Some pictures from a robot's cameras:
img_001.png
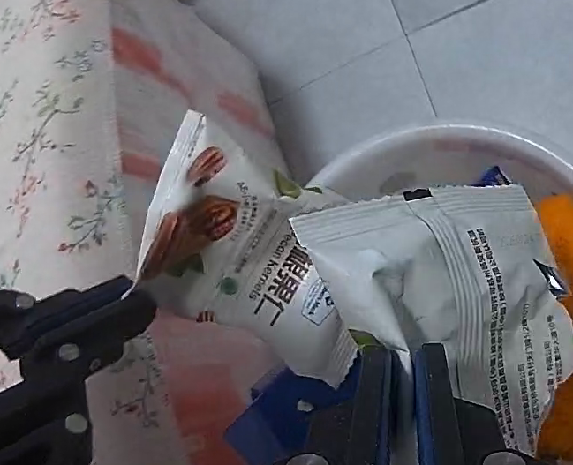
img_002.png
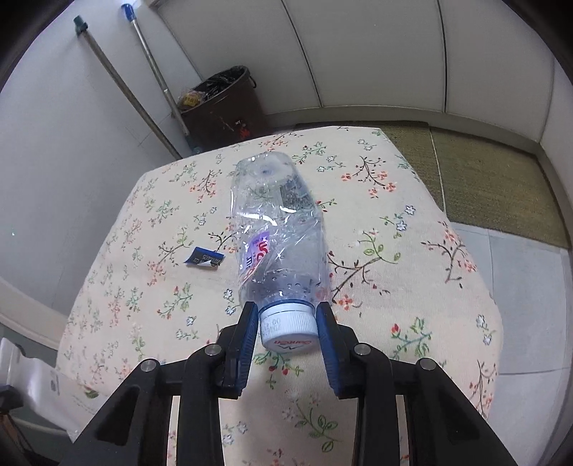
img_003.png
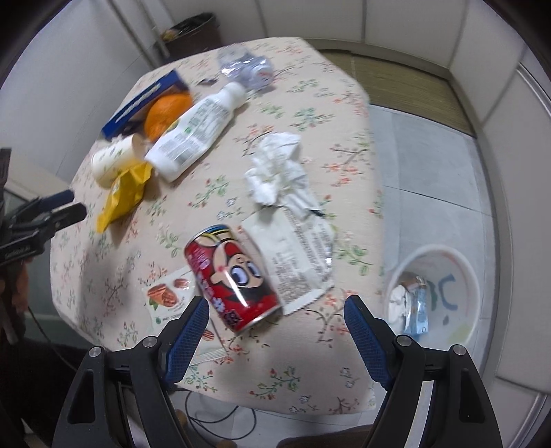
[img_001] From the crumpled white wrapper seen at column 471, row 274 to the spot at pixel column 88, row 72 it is 24.8 cm.
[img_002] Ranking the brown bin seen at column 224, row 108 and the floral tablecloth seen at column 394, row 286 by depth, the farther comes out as the brown bin.
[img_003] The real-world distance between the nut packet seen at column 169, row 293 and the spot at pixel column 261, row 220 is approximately 11.6 cm.
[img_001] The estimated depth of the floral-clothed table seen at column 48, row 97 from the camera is 27.4 cm.
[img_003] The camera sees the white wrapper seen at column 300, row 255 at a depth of 18.2 cm.
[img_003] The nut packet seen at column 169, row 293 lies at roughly 18.1 cm from the camera.
